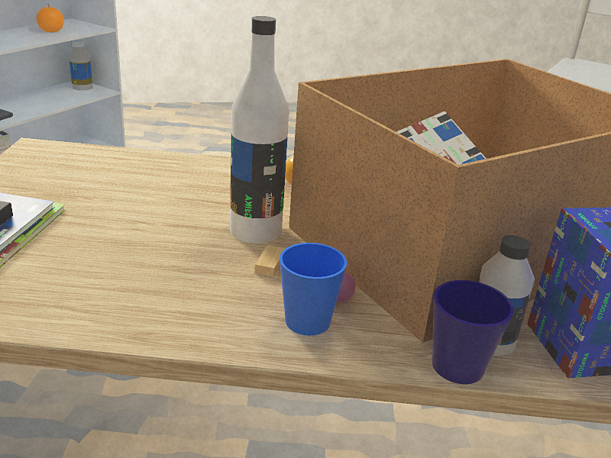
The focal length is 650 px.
straight-line distance the spot at (405, 142) to the cup located at (464, 340) = 21.7 cm.
which nearer the bottle located at (259, 143) or the spot at (150, 175) = The bottle located at (259, 143).
more distant: the cup located at (464, 340) or the block located at (269, 261) = The block.
the block located at (269, 261)–the spot at (150, 175) distance = 34.4 cm.
